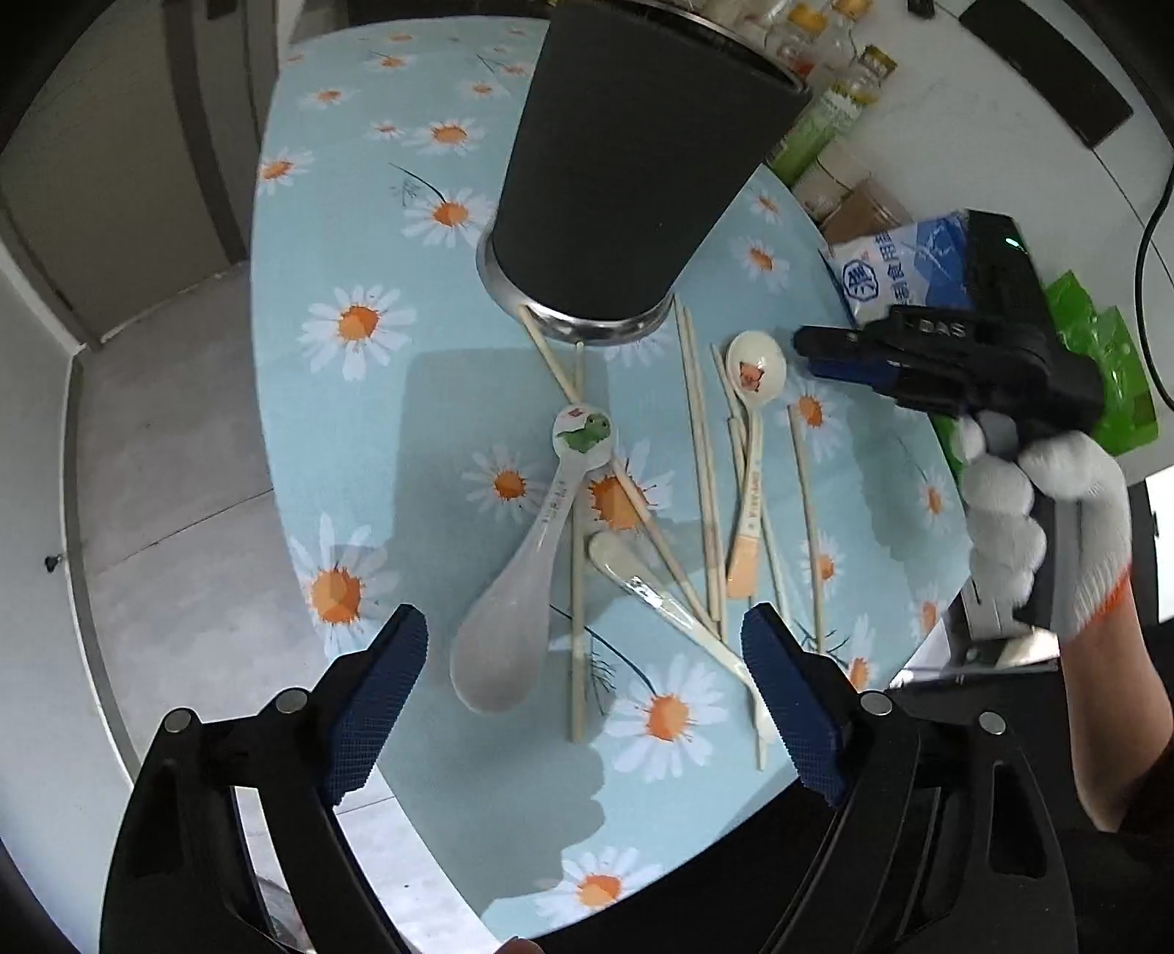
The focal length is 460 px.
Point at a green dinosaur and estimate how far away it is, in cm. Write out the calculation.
Location: (586, 433)
Endpoints: (567, 445), (609, 420)
Apparent span = sqrt((609 - 567)^2 + (445 - 420)^2) = 49 px
True span: about 2.3 cm
Distance = focal length * true span / apparent span = 460 * 2.3 / 49 = 21.6 cm
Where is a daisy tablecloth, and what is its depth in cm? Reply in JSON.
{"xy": [352, 410], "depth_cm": 18.7}
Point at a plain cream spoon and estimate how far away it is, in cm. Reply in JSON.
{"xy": [660, 595], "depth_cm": 20.4}
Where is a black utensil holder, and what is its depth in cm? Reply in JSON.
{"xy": [630, 169], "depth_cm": 13.7}
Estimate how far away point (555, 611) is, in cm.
19.1
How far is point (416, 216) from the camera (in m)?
0.226
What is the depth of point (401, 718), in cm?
15.9
